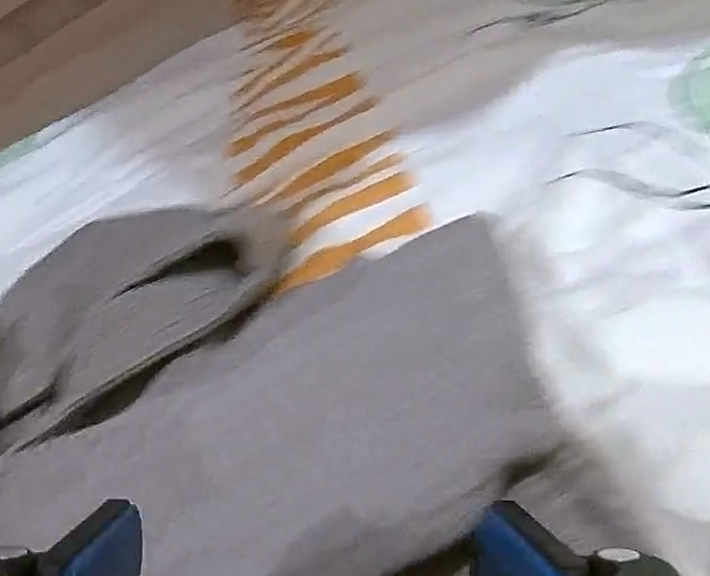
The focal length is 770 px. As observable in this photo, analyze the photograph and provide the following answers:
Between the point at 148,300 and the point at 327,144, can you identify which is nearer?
the point at 148,300

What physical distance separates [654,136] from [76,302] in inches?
10.96

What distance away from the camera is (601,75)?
1.087ft

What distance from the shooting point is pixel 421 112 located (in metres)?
0.396

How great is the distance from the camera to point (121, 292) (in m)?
0.310

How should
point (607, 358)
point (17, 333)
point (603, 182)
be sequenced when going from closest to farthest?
point (607, 358)
point (603, 182)
point (17, 333)

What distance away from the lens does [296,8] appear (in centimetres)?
76.0

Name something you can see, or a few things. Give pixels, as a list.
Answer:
- grey knitted hoodie (303, 406)

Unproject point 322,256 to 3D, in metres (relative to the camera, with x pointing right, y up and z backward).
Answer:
(-0.014, 0.013, -0.326)

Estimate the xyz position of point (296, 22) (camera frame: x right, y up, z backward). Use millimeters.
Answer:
(-53, 253, -706)

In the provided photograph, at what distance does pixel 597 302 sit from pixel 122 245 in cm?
28.1

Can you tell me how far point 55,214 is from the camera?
24.53 inches

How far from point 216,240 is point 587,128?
0.512ft

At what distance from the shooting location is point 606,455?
16.5 centimetres

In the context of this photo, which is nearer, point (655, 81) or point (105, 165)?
point (655, 81)

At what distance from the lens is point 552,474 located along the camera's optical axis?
150 millimetres

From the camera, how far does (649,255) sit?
221 millimetres

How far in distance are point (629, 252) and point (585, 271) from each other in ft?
0.049
